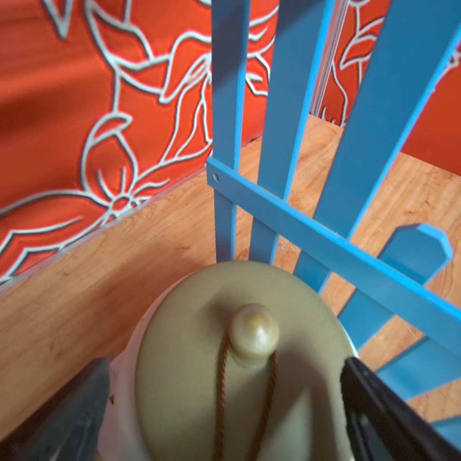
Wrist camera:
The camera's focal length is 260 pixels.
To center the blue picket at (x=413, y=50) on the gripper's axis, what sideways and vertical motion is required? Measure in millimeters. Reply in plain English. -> Aligning the claw with the blue picket at (x=413, y=50) in the tool frame takes 60 mm to the right and 97 mm up.
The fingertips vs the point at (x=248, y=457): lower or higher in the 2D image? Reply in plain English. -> The fingertips are higher in the 2D image.
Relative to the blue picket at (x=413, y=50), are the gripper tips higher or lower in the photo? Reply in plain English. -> The gripper tips are lower in the photo.
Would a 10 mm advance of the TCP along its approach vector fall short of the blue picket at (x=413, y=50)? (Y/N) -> Y.
